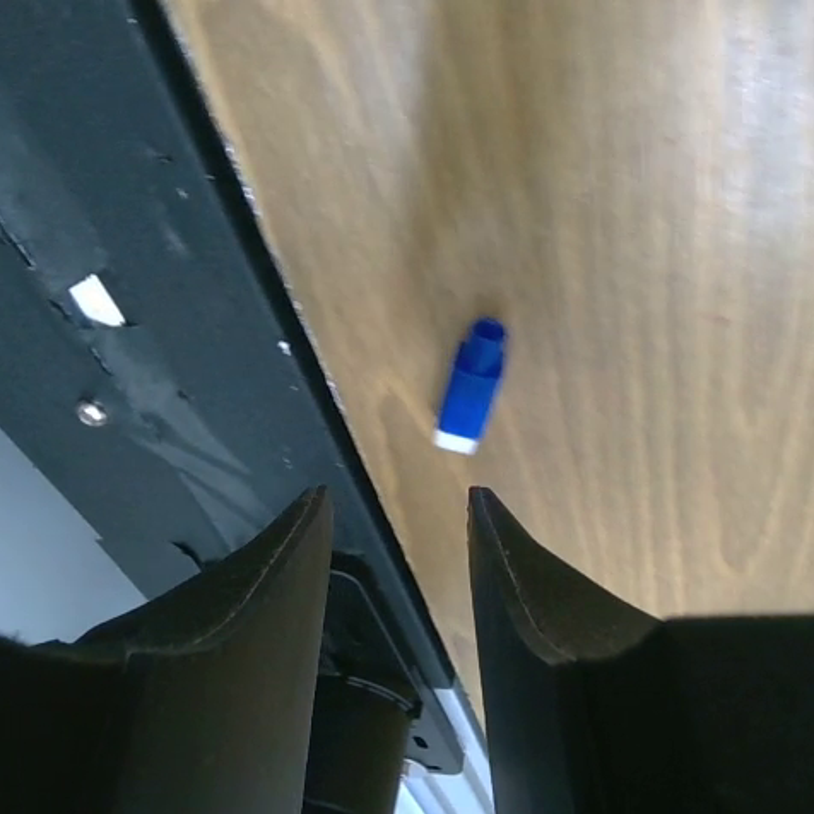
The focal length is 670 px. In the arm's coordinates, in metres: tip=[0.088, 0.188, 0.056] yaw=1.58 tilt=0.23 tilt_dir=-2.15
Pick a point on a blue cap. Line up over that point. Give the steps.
Blue cap: pixel (479, 363)
Spot straight below the gripper: (434, 371)
Offset right in the picture ≈ 0.013 m
Offset up in the picture ≈ 0.013 m
Picture right, in the arm's axes = (cos(yaw), sin(yaw)) = (cos(1.58), sin(1.58)) = (-0.009, 1.000)
Picture up, in the arm's axes = (-sin(yaw), cos(yaw)) = (-1.000, -0.009)
Move = offset right * picture right + offset up * picture up = 0.013 * (-0.009, 1.000) + 0.013 * (-1.000, -0.009) = (-0.013, 0.013) m
Goal = tip + move = (0.088, 0.188) + (-0.013, 0.013) = (0.075, 0.201) m
Length of the move = sqrt((-0.013)^2 + 0.013^2) = 0.018 m
Lined up before the move (within 0.02 m)? 0.018 < 0.02, so yes
